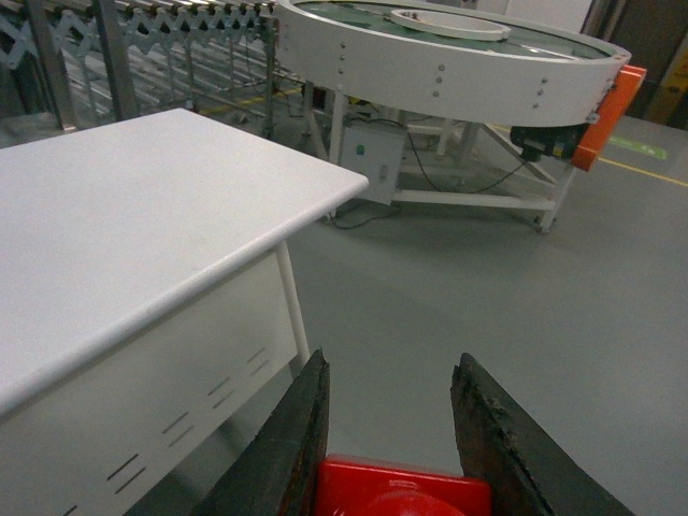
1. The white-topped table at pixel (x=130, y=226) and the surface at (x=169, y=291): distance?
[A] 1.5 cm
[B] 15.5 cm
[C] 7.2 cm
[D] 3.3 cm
B
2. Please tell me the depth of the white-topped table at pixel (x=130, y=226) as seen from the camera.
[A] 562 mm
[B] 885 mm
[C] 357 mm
A
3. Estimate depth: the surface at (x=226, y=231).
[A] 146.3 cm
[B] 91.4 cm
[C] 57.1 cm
C
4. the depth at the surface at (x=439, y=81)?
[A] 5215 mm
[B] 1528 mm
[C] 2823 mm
B
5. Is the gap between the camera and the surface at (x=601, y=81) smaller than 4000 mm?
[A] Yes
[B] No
A
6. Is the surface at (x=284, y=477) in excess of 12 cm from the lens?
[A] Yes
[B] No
B
